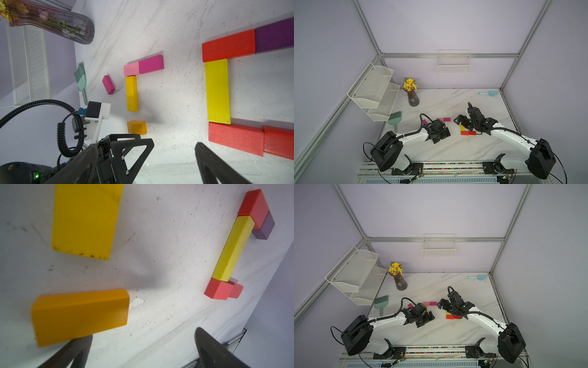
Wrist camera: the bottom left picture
distance from the orange block at column 79, row 316 to the tabletop at column 159, row 255 is roughly 8 cm
The orange block at column 79, row 316 measures 3 cm across.
Between the orange block at column 79, row 316 and the tabletop at column 159, row 255, the one that lies farther from the camera is the tabletop.
